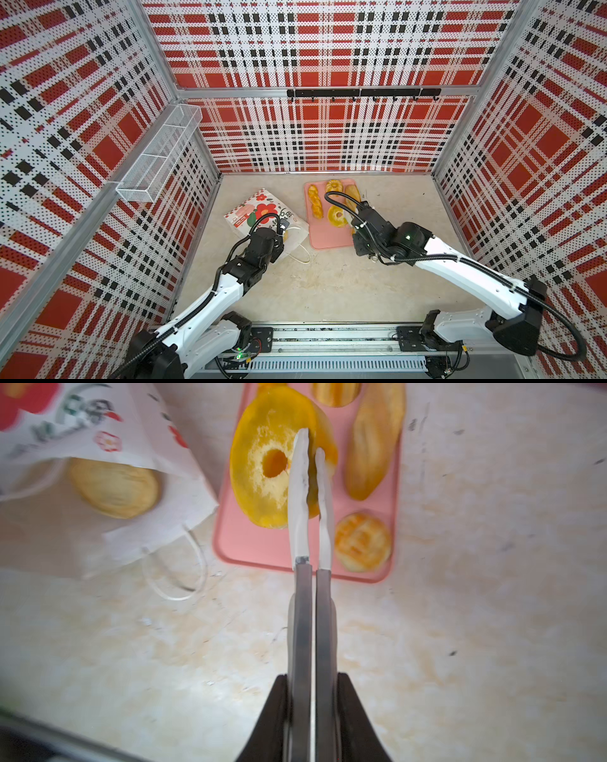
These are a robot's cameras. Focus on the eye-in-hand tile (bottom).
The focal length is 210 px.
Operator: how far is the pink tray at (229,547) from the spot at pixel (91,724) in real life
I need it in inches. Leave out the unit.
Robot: 11.3
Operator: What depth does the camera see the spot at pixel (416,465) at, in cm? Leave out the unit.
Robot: 34.2
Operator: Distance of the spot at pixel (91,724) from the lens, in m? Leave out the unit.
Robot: 0.287
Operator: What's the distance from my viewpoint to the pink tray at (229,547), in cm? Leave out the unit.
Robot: 32.1
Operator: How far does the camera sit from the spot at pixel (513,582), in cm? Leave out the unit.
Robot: 30.9
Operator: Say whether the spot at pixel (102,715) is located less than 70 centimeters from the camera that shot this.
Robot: yes
